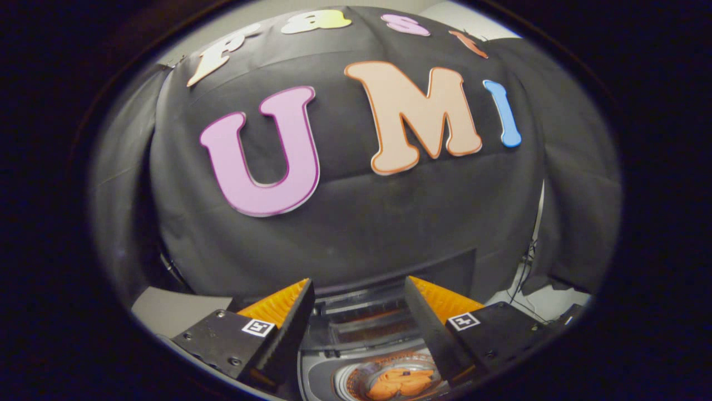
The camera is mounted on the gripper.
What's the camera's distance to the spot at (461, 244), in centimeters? about 54.2 cm
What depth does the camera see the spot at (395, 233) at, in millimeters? about 487 mm
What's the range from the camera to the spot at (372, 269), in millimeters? about 504 mm
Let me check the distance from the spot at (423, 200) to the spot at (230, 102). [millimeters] about 625 mm
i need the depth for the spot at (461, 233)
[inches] about 20.8 in
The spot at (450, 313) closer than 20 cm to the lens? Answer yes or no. yes
